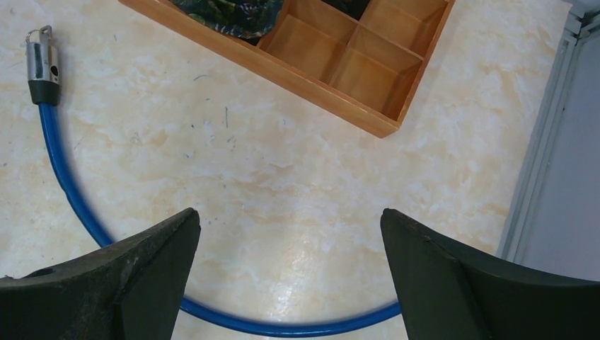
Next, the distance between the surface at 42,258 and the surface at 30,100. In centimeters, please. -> 16.7
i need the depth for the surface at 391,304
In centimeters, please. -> 35.6
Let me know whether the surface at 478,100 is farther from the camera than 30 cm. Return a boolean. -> true
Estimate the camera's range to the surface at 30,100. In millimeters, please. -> 321
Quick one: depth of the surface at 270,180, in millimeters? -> 350
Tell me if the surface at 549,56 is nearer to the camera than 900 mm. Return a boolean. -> true
